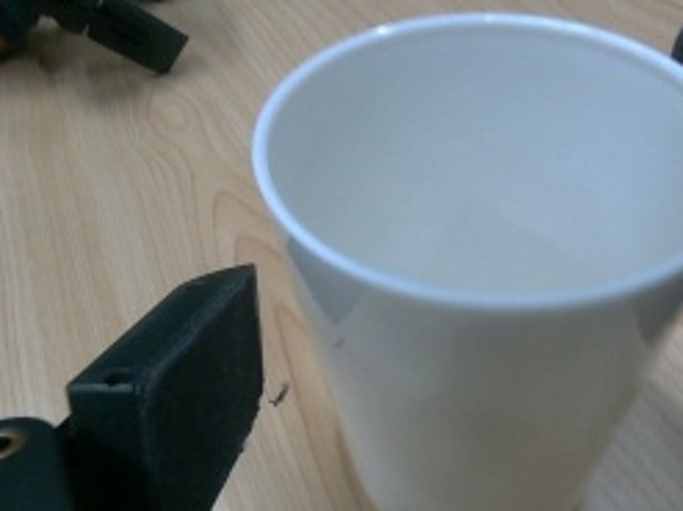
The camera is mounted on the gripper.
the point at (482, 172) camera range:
13 centimetres
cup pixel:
(504, 277)
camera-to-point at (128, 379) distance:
7 centimetres
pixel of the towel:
Not in this picture
